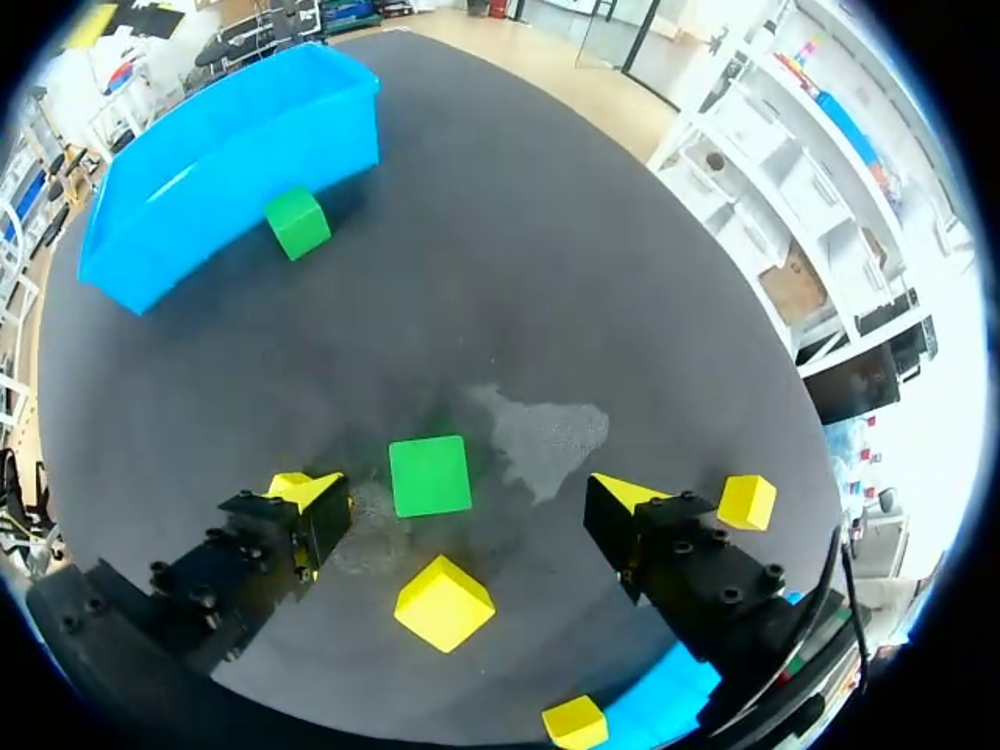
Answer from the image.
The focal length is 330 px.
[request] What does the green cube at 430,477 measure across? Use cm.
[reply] about 3.0 cm
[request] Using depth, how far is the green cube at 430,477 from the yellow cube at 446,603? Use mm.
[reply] about 52 mm
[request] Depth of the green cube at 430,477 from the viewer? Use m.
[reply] about 0.118 m
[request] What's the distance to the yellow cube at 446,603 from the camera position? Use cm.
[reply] about 10.2 cm
